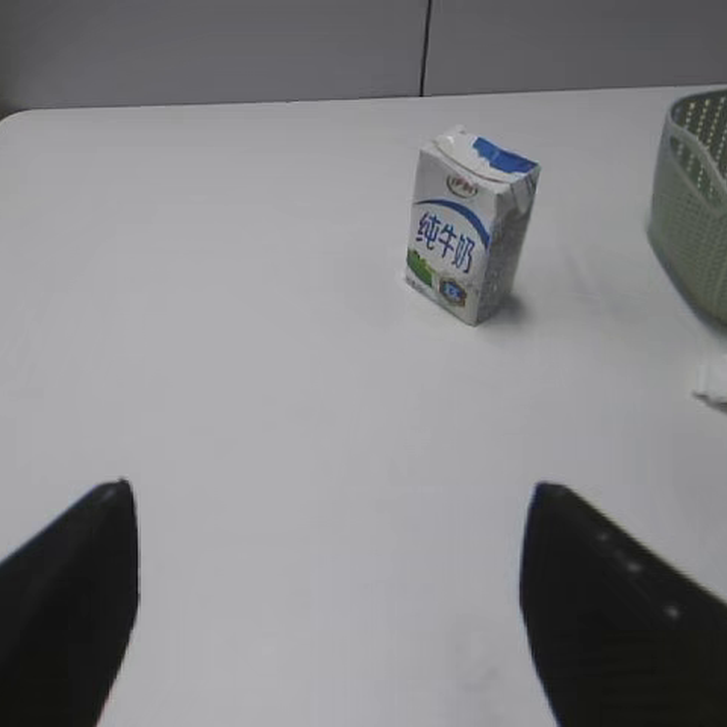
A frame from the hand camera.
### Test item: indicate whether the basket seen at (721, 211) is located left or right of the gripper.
That's right.

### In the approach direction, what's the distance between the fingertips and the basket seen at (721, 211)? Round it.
Around 34 cm forward.

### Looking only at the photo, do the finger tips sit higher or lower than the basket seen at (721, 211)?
In the photo, the finger tips appear lower than the basket seen at (721, 211).

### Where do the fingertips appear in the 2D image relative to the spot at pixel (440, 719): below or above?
The fingertips appear above the spot at pixel (440, 719) in the 2D image.

